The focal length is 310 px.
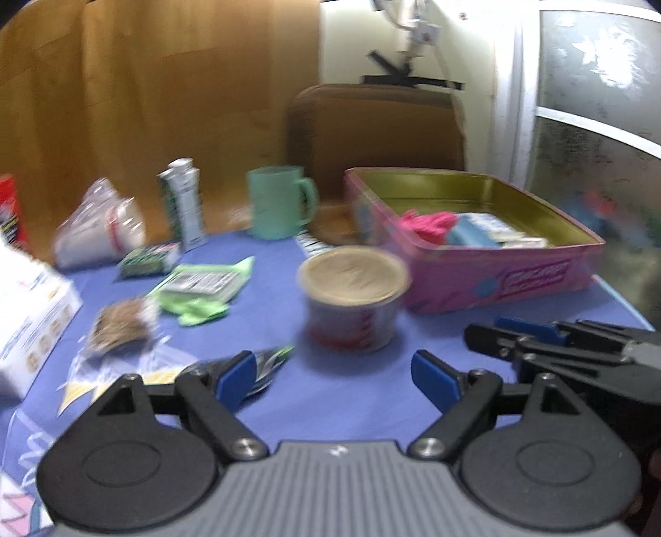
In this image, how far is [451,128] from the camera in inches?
20.72

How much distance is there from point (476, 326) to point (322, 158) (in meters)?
0.406

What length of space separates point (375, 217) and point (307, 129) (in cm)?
23.4

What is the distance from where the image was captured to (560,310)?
0.285m

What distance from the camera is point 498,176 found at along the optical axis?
2.063 feet

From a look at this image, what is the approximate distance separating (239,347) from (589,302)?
1.337 ft

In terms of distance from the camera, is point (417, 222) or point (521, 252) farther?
point (417, 222)

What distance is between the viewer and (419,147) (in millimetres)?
529

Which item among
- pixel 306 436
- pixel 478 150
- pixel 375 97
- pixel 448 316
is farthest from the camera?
pixel 478 150

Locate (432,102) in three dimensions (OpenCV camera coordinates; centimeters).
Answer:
(17.8, -34.3, 49.0)

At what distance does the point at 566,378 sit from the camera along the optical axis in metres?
0.103

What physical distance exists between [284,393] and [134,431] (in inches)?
6.17

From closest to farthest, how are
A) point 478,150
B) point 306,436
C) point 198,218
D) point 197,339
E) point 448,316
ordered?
point 306,436, point 197,339, point 448,316, point 198,218, point 478,150

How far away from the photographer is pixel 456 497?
4.2 cm

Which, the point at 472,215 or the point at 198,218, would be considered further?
the point at 472,215

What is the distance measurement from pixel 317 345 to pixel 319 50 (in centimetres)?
47.0

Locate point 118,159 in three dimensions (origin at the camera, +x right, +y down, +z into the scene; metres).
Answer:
(-0.368, -0.210, 0.389)

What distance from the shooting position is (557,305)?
293mm

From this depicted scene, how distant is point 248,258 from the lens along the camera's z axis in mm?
356

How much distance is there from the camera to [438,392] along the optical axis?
0.113 m

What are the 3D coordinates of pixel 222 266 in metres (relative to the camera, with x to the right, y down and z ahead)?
(-0.144, -0.022, 0.368)

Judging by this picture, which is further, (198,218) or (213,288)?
(198,218)

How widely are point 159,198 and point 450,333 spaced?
487mm
